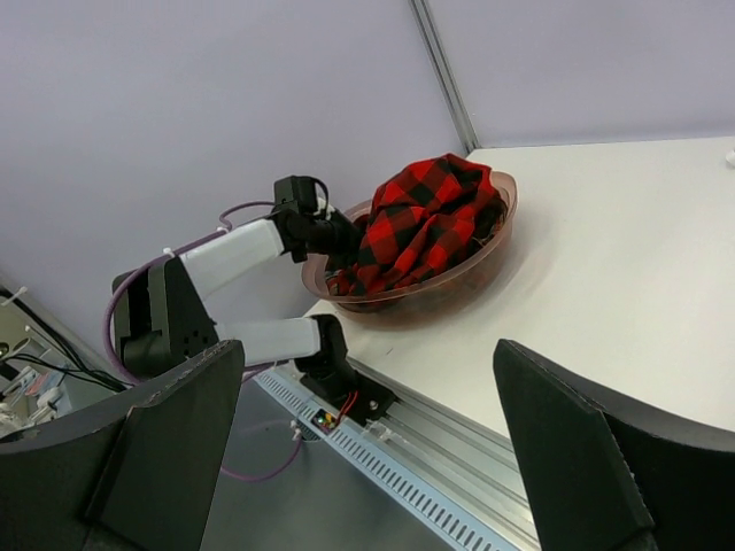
How far off is point [597, 293] from whoever took this picture? Tell me briefly. -> It's roughly 0.673 metres from the lens.
Can you tell how far point [713, 29] is from the camera? Tell me briefly. -> 0.741 metres, roughly.
How far is point [527, 219] from point [597, 293]? Tell me briefly. -> roughly 0.264 metres
Let me check the distance from point [713, 29] to point [626, 167]. Tell me briefly. -> Straight line: 0.247 metres.
Nearer to camera: point [717, 241], or point [527, 219]? Tell me briefly. -> point [717, 241]
Out of point [521, 136] and point [626, 167], which is closer in? Tell me briefly. -> Should be point [626, 167].
